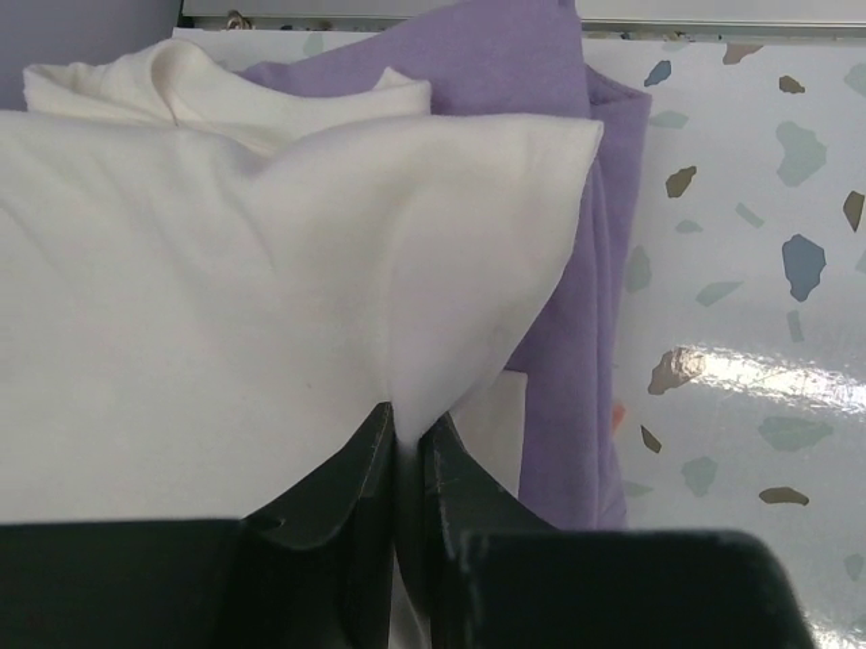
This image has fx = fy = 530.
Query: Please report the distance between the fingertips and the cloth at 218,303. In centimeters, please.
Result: 7.9 centimeters
